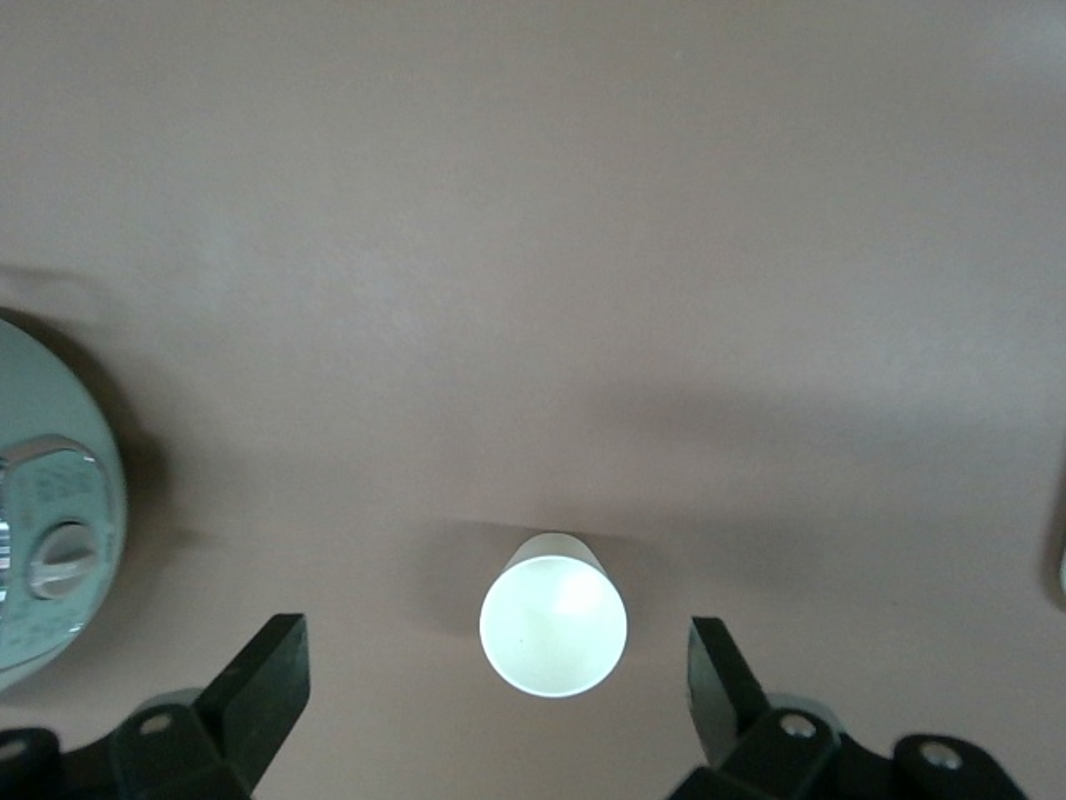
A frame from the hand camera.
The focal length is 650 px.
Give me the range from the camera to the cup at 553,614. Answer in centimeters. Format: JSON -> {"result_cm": 34.6}
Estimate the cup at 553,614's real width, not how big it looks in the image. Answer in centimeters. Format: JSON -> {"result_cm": 7.7}
